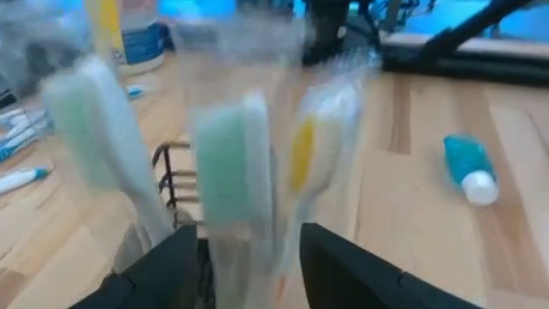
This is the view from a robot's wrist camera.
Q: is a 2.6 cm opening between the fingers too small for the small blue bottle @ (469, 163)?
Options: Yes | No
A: Yes
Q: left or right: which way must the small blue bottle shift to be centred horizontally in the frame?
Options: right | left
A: left
